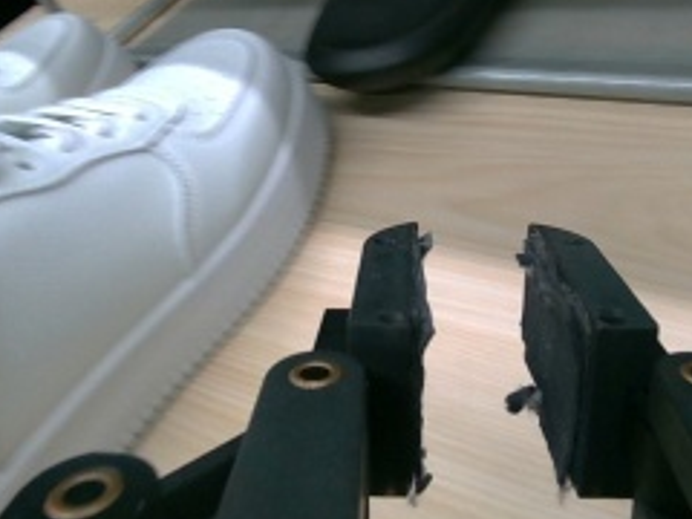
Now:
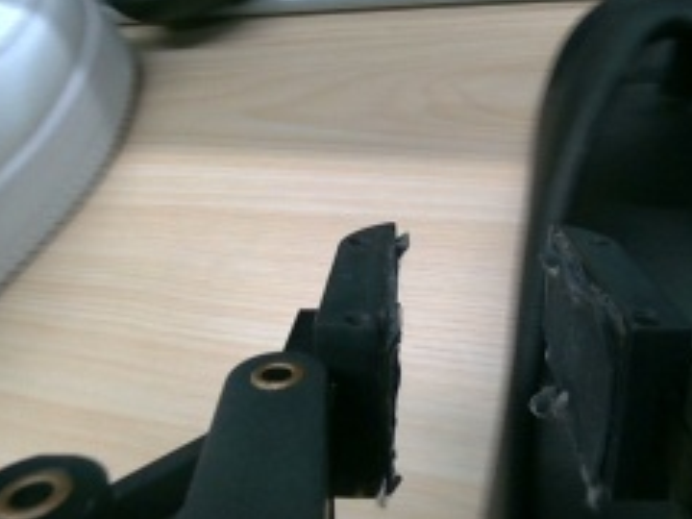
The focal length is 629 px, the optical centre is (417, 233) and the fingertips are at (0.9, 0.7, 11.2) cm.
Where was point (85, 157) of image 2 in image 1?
[283, 236]
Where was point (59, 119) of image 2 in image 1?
[265, 200]
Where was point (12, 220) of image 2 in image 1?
[216, 304]
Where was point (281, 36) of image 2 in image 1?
[482, 115]
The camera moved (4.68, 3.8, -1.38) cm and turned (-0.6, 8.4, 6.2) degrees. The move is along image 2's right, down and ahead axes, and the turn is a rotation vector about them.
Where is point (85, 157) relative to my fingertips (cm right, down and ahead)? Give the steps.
In image 1: (283, 236)
Lens distortion: small
Without the rotation = (283, 236) rotated by (0.6, -8.4, -6.2) degrees = (184, 250)
Disparity in x = 184 − 85 = 99 px
Pixels from centre = 184 − 417 = -233 px
Depth = (focal length × move right − pixels from centre × move ahead) / disparity = (629 × 4.68 − (-233) × (-1.38)) / 99 = (2943.72 − 321.54) / 99 = 2622.18 / 99 = 26.5 cm
Right of the camera = (x − centre x) × depth / focal length = (85 − 417) × 26.5 / 629 = -14.0 cm
Down from the camera = (y − centre y) × depth / focal length = (157 − 233) × 26.5 / 629 = -3.2 cm
From the fingertips = (right, down, depth) − fingertips = (-14.0, -3.2, 26.5) − (0.9, 0.7, 11.2) = (-14.9, -3.9, 15.3) cm
Is that point where the fingertips would close? no
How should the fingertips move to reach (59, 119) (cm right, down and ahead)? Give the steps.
In image 1: (265, 200)
Lens distortion: small
Without the rotation = (265, 200) rotated by (0.6, -8.4, -6.2) degrees = (160, 214)
Disparity in x = 160 − 59 = 101 px
Pixels from centre = 160 − 417 = -257 px
Depth = (focal length × move right − pixels from centre × move ahead) / disparity = (629 × 4.68 − (-257) × (-1.38)) / 101 = (2943.72 − 354.66) / 101 = 2589.06 / 101 = 25.6 cm
Right of the camera ≈ -14.8 cm
Down from the camera ≈ -4.6 cm
From the fingertips = (right, down, depth) − fingertips = (-14.8, -4.6, 25.6) − (0.9, 0.7, 11.2) = (-15.7, -5.3, 14.4) cm
Is that point where the fingertips would close? no
